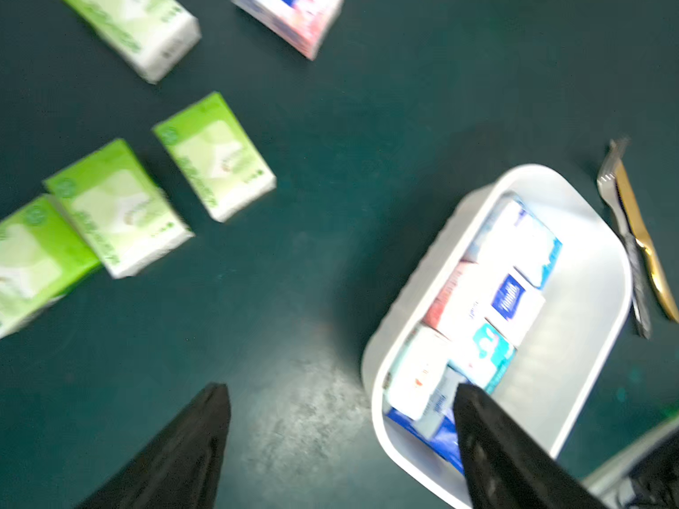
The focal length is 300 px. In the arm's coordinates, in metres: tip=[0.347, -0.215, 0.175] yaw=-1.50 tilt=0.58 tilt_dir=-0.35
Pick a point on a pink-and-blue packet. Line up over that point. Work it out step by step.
Pink-and-blue packet: pixel (287, 7)
Spot straight below the gripper: (294, 309)
Gap right in the image ≈ -0.009 m
Gap up in the image ≈ 0.220 m
Image right, in the arm's axes = (cos(yaw), sin(yaw)) = (cos(-1.50), sin(-1.50)) = (0.071, -0.997)
Image up, in the arm's axes = (-sin(yaw), cos(yaw)) = (0.997, 0.071)
Move = gap right × image right + gap up × image up = -0.009 × (0.071, -0.997) + 0.220 × (0.997, 0.071) = (0.219, 0.025) m
New position = tip + move = (0.347, -0.215) + (0.219, 0.025) = (0.566, -0.190) m
Distance to move = √(0.219² + 0.025²) = 0.220 m
Lined up before moving (within 0.02 m)? 0.220 ≥ 0.02, so no
